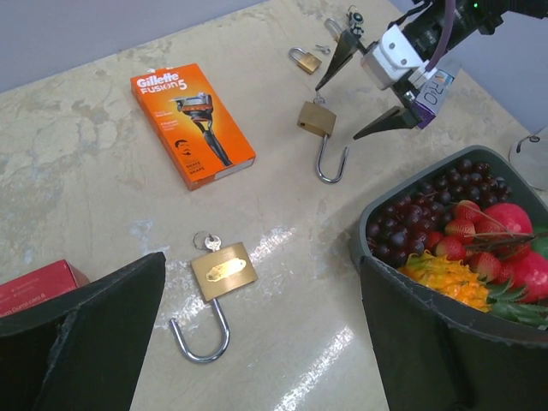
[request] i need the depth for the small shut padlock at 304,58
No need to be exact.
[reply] 59 cm
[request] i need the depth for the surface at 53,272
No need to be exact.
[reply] 31 cm
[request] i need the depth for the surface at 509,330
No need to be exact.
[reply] 7 cm
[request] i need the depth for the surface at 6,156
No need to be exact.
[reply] 38 cm
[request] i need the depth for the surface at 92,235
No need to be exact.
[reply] 38 cm
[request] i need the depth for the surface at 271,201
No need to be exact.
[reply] 46 cm
